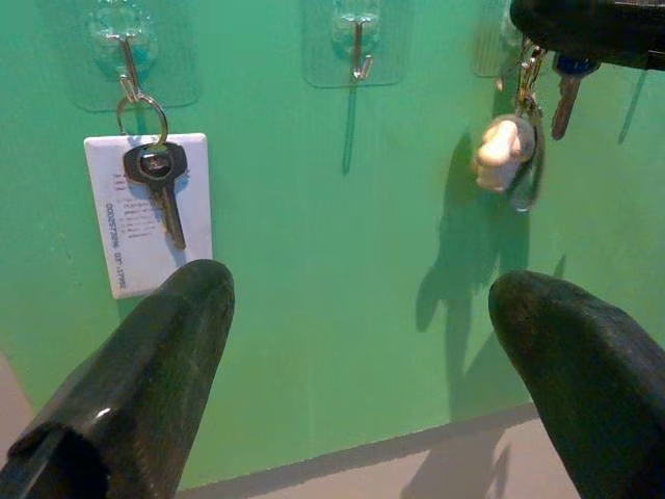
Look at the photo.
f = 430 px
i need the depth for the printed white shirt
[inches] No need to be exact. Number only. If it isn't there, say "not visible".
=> not visible
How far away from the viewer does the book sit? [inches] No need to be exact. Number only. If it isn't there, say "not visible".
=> not visible
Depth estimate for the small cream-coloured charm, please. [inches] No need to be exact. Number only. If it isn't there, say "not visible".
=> 8
